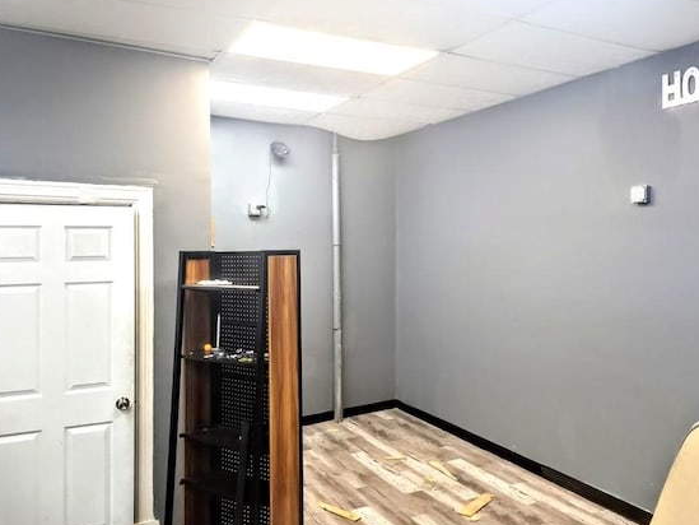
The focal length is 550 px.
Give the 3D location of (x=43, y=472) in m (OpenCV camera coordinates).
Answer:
(-1.54, 1.06, 2.83)

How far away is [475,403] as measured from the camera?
462cm

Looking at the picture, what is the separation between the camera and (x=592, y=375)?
142 inches

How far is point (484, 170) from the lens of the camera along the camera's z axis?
4.46m

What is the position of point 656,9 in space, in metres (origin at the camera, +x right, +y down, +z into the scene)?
(1.41, -1.16, 2.47)

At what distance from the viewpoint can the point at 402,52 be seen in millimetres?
3126

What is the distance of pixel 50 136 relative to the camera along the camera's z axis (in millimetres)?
2885

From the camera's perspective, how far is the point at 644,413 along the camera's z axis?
129 inches

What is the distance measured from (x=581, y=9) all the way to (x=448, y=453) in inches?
133

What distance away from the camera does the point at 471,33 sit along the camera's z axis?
9.09 feet

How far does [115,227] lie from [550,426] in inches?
124

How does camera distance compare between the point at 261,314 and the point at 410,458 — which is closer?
the point at 261,314

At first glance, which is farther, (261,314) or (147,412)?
(147,412)

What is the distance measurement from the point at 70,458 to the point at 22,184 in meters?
1.42

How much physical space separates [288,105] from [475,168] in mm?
1626

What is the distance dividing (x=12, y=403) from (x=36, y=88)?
1602 millimetres

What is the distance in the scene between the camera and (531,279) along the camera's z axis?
404cm

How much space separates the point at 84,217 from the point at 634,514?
3.58 meters

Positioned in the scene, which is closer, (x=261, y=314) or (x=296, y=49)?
(x=261, y=314)

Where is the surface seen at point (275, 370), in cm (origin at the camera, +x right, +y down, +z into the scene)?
(-35, 51, 264)

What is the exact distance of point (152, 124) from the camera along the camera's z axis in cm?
314

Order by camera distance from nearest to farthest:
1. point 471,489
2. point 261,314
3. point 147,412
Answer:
point 261,314
point 147,412
point 471,489

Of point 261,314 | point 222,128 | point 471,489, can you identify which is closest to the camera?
point 261,314
